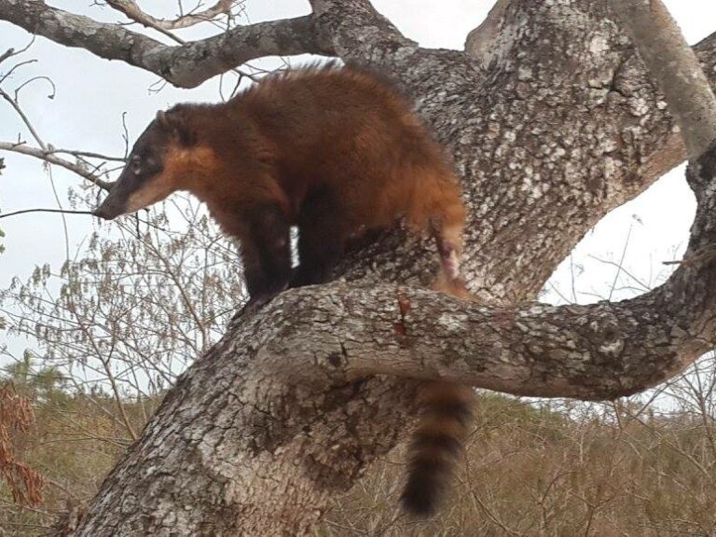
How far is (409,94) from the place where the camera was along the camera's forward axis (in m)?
4.48

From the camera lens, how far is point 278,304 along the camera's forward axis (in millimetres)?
3041

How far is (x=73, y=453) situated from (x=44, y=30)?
386cm

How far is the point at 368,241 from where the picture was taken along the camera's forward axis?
3.71m

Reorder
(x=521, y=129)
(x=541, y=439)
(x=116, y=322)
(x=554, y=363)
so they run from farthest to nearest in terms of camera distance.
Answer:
(x=541, y=439) → (x=116, y=322) → (x=521, y=129) → (x=554, y=363)

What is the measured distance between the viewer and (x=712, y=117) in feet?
10.1

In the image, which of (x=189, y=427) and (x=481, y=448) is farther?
(x=481, y=448)

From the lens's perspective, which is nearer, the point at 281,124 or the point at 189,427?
the point at 189,427

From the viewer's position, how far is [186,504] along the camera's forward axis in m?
2.91

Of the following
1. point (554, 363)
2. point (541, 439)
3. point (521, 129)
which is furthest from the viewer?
point (541, 439)

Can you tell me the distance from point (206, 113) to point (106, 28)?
1916 millimetres

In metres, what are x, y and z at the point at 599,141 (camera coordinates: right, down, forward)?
(1.02, -0.54, 3.94)

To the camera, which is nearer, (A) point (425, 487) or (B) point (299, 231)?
(A) point (425, 487)

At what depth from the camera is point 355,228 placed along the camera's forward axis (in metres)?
3.70

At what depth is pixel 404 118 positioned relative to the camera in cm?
382

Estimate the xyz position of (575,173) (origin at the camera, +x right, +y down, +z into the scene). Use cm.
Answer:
(90, -39, 386)

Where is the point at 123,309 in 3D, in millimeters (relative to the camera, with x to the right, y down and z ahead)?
(-1613, 286, 6478)

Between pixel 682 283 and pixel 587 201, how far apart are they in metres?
1.22

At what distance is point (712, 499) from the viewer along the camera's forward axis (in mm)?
6115

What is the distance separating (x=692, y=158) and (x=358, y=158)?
51.8 inches

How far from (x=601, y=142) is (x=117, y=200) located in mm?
2151

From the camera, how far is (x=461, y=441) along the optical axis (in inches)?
129

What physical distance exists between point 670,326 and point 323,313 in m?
1.03
